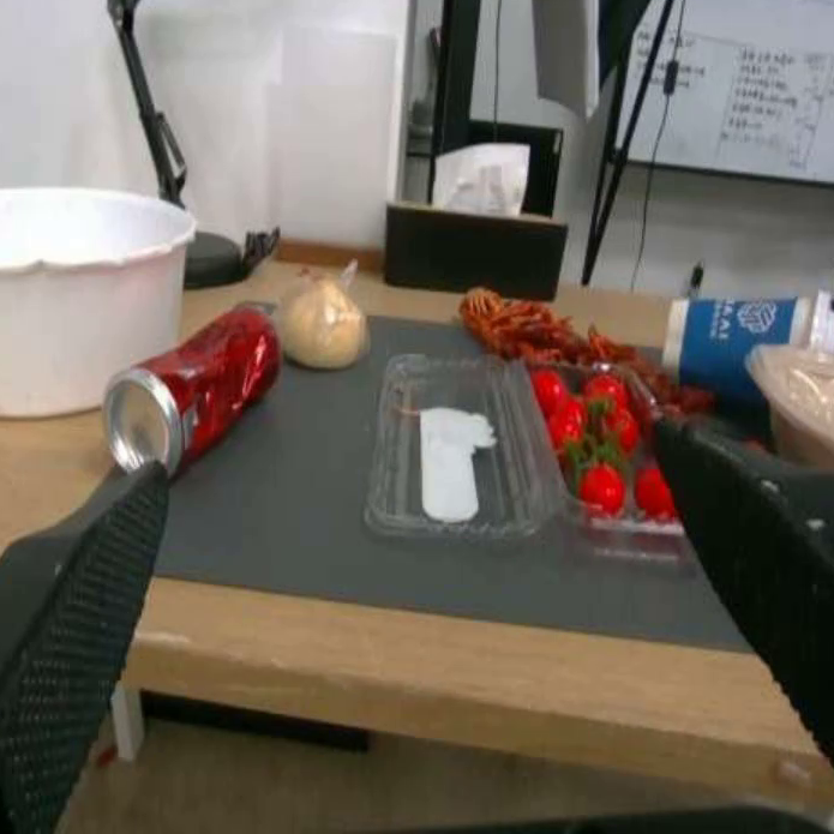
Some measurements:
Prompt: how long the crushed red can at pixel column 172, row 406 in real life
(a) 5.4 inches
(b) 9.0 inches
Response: a

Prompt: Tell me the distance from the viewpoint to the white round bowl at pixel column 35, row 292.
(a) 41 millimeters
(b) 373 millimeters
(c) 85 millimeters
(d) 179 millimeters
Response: b

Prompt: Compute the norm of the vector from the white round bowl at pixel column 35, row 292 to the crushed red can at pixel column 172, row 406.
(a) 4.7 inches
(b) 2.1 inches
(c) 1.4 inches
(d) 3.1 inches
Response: a

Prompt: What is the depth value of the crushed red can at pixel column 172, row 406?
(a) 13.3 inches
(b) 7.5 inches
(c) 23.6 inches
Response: a

